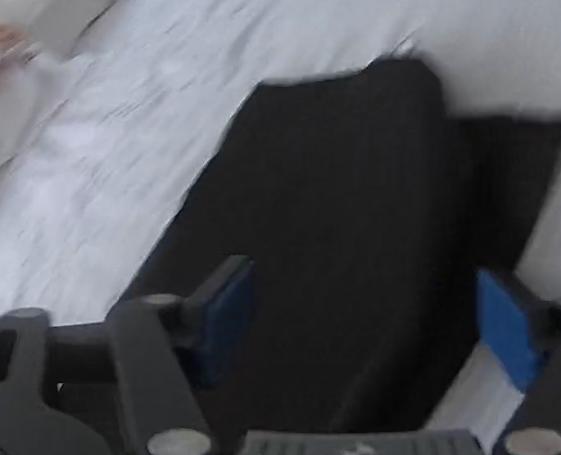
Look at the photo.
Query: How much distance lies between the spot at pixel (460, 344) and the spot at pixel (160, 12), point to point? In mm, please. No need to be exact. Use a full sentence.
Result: The distance separating the spot at pixel (460, 344) and the spot at pixel (160, 12) is roughly 797 mm.
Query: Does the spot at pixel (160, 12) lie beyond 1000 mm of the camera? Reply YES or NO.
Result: NO
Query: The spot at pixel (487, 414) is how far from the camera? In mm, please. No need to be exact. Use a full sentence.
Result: The distance between the lens and the spot at pixel (487, 414) is 130 mm.
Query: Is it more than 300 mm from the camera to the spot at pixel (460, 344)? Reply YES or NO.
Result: NO
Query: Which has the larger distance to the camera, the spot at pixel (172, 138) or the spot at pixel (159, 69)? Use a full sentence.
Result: Comparing the spot at pixel (159, 69) and the spot at pixel (172, 138), the more distant object is the spot at pixel (159, 69).
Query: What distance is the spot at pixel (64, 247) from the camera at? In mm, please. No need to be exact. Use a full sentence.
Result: The camera is separated from the spot at pixel (64, 247) by 535 mm.
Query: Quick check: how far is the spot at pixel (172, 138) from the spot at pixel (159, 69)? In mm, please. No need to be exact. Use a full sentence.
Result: From the spot at pixel (172, 138) to the spot at pixel (159, 69) it is 204 mm.
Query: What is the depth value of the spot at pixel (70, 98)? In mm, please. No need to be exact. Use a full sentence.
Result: From the viewpoint of this photo, the spot at pixel (70, 98) is 1110 mm away.
